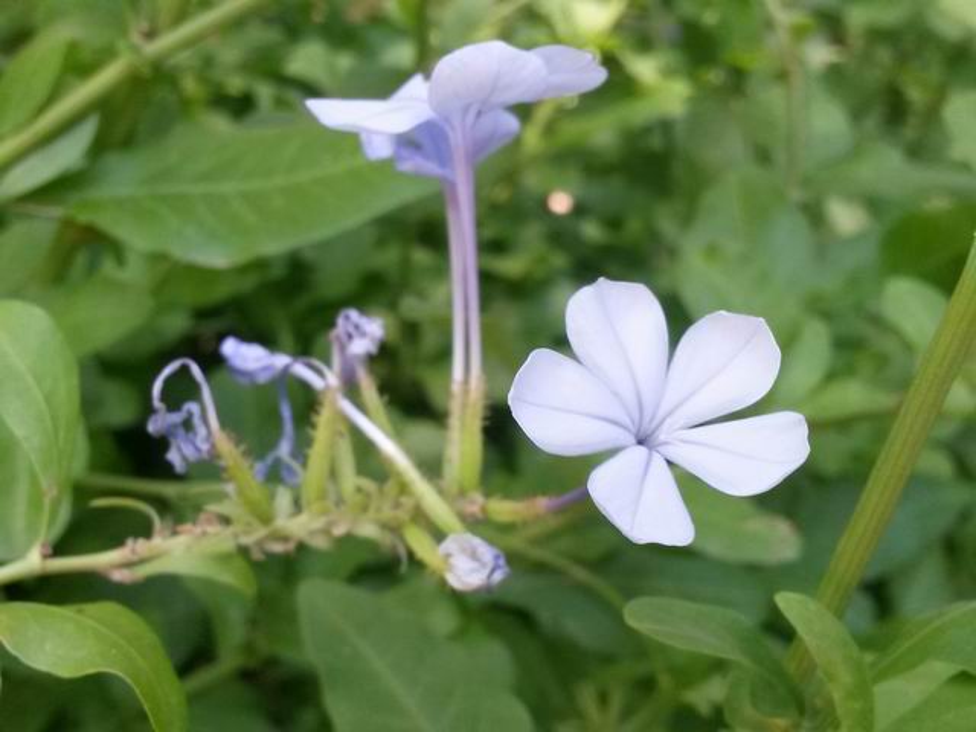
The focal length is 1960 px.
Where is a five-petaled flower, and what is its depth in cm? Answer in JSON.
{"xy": [658, 407], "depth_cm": 17.4}
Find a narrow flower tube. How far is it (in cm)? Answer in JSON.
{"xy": [450, 157], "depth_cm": 20.2}
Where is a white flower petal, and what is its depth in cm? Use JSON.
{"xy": [622, 343], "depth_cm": 17.2}
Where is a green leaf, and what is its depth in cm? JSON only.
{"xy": [238, 194], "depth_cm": 23.4}
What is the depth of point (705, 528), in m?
0.23
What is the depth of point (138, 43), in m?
0.24
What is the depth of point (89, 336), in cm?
22.1
